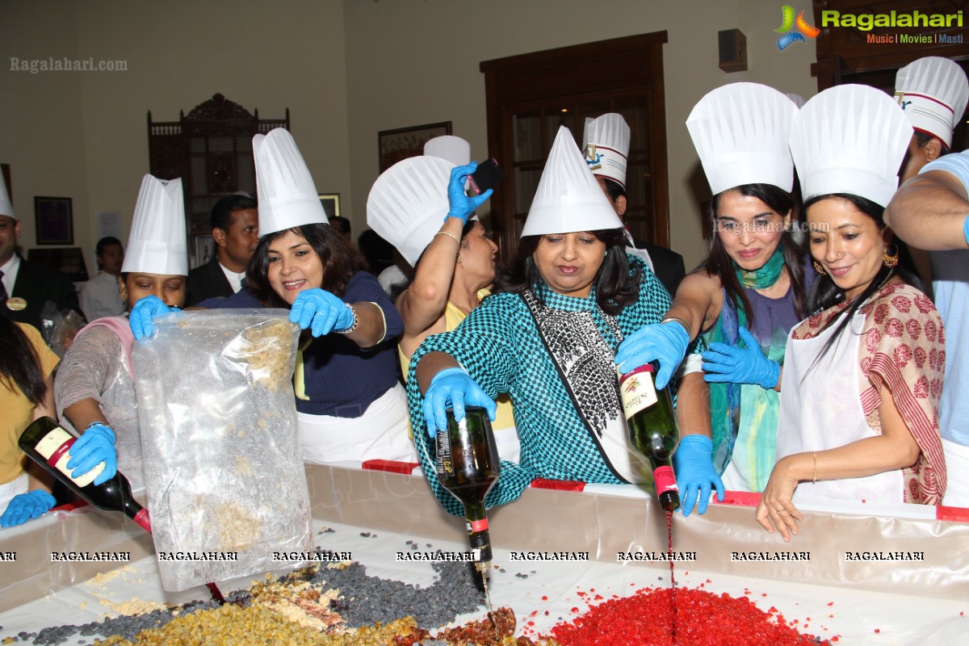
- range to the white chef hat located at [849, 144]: 2.47 metres
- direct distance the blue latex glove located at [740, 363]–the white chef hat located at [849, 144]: 0.57 metres
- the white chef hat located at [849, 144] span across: 0.28 metres
